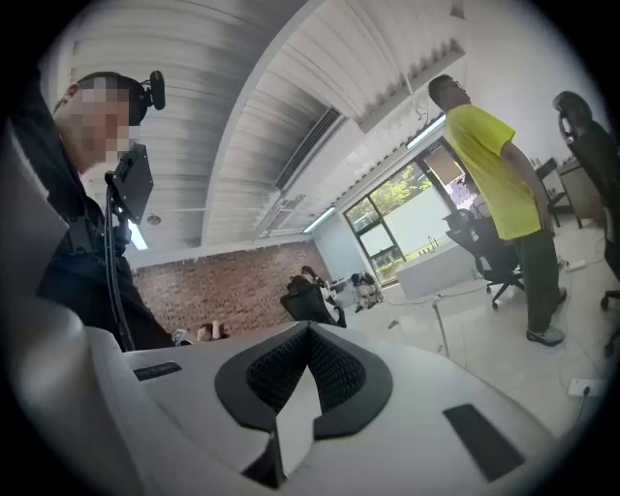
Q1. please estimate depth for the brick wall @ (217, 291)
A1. 4.08 m

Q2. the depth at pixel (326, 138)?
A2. 2.50 m

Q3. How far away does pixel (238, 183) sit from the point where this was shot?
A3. 3.14 m

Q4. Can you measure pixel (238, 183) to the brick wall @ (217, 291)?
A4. 3.27 m

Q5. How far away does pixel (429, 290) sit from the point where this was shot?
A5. 2.97 m

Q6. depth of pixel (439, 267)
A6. 2.78 m

